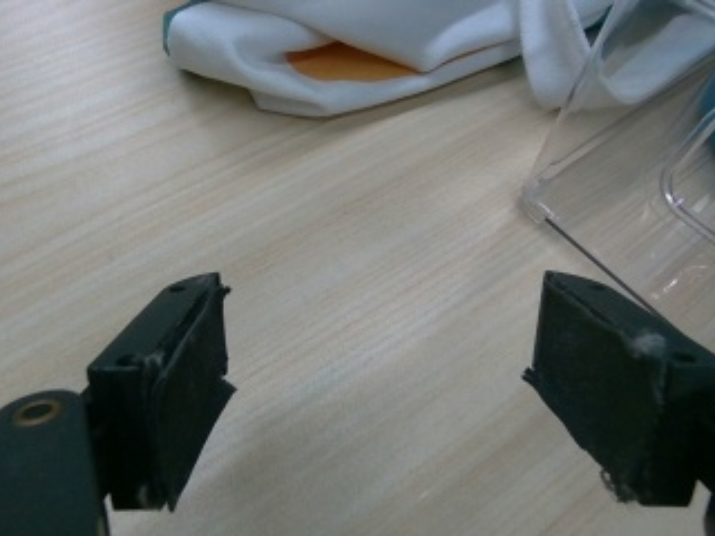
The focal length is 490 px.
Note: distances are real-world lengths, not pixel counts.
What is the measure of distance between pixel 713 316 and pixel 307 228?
12.7 cm

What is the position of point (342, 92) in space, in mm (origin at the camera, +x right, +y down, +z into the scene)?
(-6, -65, 178)

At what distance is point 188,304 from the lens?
3.25 inches

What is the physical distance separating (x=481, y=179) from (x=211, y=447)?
12.3 cm

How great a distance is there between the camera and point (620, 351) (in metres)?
0.073

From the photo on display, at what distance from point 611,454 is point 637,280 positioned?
0.307 ft

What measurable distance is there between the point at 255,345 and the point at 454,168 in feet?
0.309

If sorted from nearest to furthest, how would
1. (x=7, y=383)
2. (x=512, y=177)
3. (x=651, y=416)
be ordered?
(x=651, y=416)
(x=7, y=383)
(x=512, y=177)

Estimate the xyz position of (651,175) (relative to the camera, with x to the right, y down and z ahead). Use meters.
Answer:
(0.105, -0.033, 0.176)

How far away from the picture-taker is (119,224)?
0.513 ft

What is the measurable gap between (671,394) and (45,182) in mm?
185

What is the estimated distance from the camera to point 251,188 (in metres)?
0.166

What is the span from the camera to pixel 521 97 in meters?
0.197

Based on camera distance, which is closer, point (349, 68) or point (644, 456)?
point (644, 456)

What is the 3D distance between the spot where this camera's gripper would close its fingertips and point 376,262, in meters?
0.041

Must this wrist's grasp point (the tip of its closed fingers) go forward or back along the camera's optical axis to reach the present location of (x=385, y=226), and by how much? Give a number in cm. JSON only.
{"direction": "forward", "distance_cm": 4.7}

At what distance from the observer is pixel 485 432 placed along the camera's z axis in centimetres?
12.8

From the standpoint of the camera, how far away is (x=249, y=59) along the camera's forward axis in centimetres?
16.9

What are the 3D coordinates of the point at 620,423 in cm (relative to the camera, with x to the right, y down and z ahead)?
(4.0, 2.3, 7.4)

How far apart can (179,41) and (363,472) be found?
0.514 ft

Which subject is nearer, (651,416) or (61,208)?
(651,416)

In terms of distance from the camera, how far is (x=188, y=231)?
15.6 cm

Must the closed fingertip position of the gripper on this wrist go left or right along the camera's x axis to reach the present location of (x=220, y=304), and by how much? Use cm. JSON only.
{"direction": "left", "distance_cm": 3.3}

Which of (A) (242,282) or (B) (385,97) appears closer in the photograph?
(A) (242,282)

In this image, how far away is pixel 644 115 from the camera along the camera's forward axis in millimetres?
187

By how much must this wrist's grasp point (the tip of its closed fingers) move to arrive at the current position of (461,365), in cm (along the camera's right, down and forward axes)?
(2.3, 2.0, 2.4)

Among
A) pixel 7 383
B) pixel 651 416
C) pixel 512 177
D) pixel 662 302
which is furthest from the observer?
pixel 512 177
